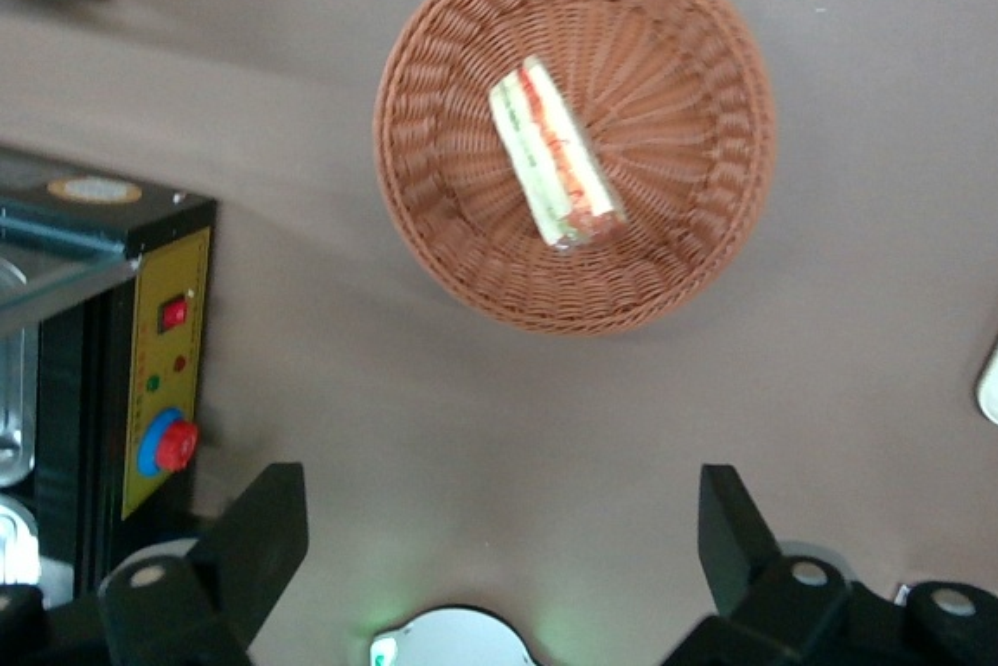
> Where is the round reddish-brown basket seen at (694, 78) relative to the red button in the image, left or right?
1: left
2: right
2
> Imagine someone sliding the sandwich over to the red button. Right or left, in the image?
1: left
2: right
1
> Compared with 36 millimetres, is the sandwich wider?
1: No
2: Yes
2
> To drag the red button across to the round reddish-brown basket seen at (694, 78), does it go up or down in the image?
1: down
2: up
2
